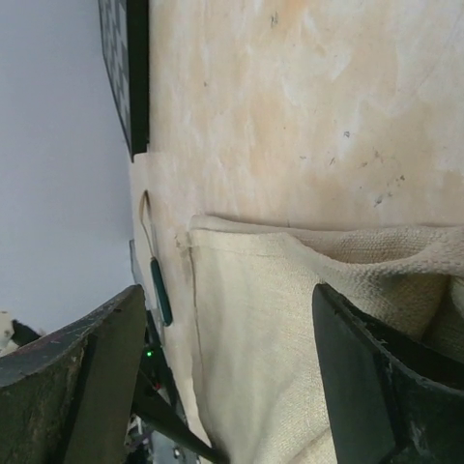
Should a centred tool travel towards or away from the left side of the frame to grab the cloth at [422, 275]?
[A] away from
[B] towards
A
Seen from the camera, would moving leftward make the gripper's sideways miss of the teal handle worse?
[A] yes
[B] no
B
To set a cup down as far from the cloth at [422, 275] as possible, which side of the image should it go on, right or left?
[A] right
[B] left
B
